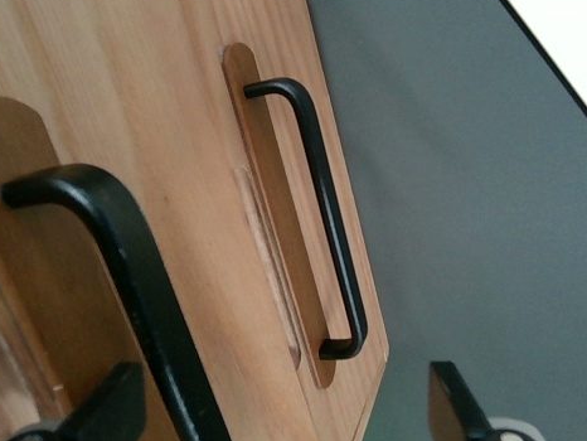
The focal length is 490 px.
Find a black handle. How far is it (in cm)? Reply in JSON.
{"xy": [85, 189], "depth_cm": 11.5}
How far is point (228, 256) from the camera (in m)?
0.220
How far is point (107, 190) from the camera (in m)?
0.118
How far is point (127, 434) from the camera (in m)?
0.130
